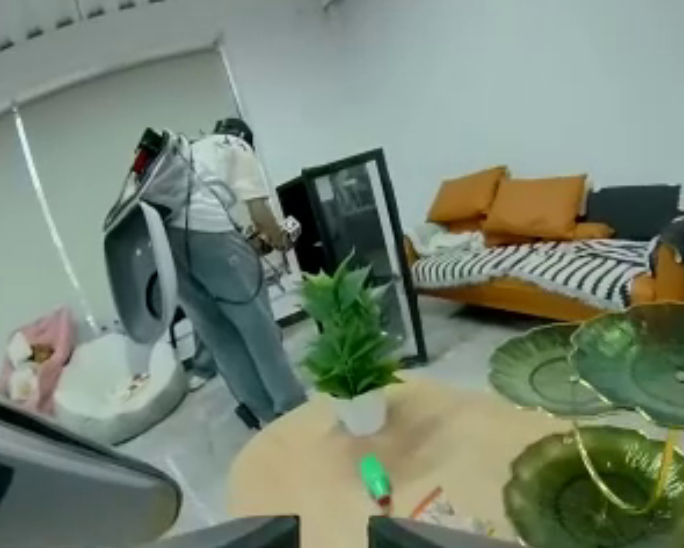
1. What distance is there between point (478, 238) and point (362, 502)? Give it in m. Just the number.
2.00
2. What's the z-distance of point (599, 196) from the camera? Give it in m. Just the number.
1.65
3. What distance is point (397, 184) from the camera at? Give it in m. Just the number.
3.06
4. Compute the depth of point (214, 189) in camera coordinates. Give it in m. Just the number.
1.25
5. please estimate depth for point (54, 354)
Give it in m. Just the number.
1.98
